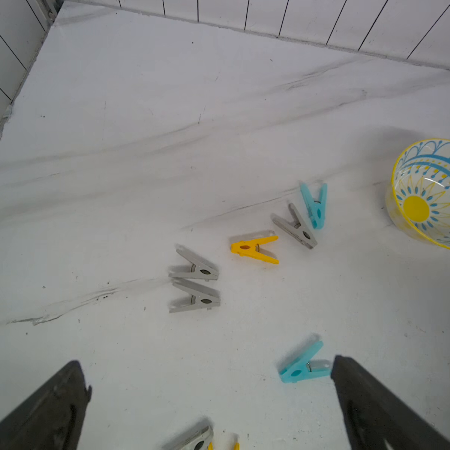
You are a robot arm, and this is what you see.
How much does the wrist need to advance for the fingertips to be even with the teal clothespin located at (317, 207)?
Answer:
around 22.0 centimetres
side-to-side offset of the yellow plastic clothespin located at (247, 247) from fingertips
Answer:
right 5.3 centimetres
Lateral offset, tool tip to the teal clothespin located at (317, 207)?
Answer:
right 13.9 centimetres
The yellow plastic clothespin located at (247, 247): still ahead of the fingertips after they advance 30 centimetres in the direction they face? True or false?
Answer:
false
